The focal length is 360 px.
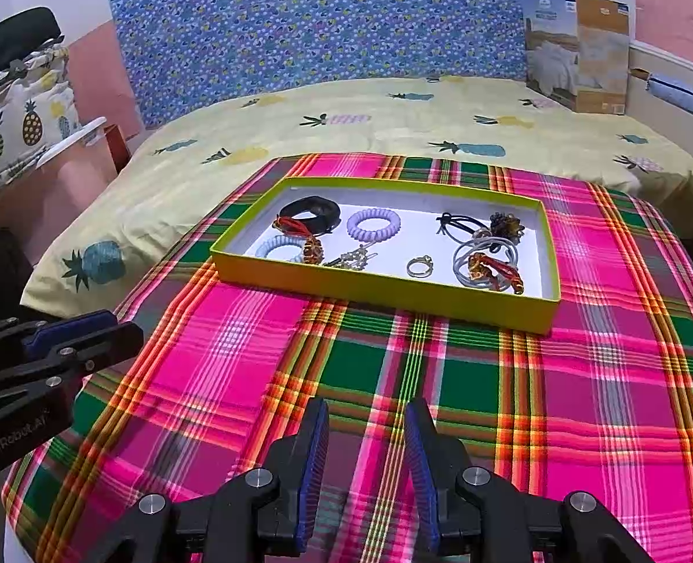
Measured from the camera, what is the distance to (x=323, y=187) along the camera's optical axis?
1.279 ft

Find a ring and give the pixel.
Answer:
(419,266)

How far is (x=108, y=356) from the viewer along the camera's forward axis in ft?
0.460

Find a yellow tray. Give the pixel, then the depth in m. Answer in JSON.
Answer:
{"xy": [384, 291], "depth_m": 0.250}

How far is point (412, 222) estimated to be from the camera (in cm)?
34.8

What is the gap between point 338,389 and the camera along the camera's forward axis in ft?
0.706

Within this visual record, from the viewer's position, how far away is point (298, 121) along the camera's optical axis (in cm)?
97.7

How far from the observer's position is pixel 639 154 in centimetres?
72.6

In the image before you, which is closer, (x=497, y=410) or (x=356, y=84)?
(x=497, y=410)

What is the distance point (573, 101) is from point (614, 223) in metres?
1.133

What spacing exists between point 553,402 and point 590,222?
0.254 metres

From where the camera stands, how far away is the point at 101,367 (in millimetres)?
137

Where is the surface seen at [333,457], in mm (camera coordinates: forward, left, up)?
(180, 8, -97)

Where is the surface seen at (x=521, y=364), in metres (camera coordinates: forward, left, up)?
(0.211, -0.115, -0.053)

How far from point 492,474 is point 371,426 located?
0.129 m

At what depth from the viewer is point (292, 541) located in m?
0.059

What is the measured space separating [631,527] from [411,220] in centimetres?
32.0

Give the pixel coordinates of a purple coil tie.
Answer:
(374, 222)

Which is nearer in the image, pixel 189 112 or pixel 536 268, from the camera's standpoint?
pixel 536 268

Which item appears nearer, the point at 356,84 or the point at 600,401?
the point at 600,401
